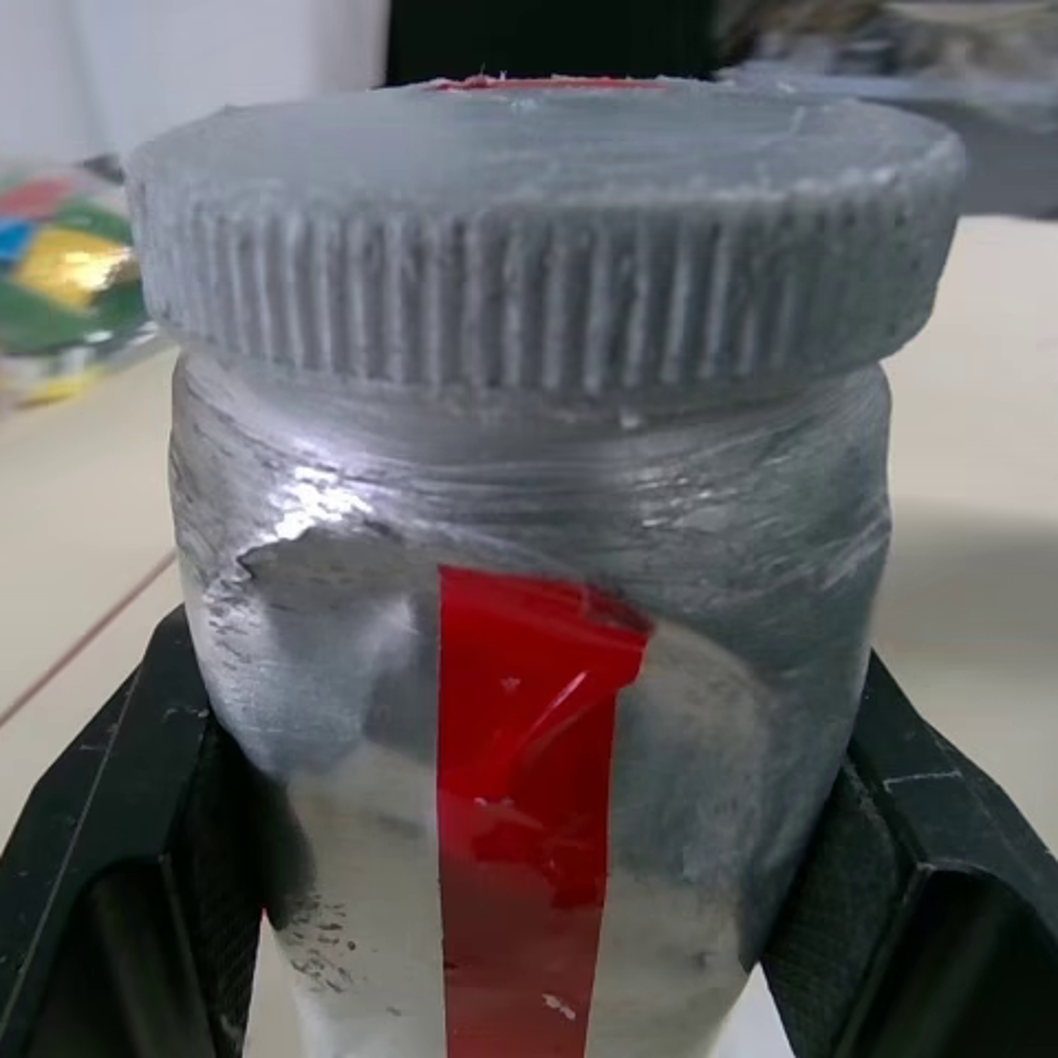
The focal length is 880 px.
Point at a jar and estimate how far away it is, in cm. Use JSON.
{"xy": [585, 457], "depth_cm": 5.2}
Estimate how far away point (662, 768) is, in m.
0.057
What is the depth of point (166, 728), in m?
0.065
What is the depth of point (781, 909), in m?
0.068
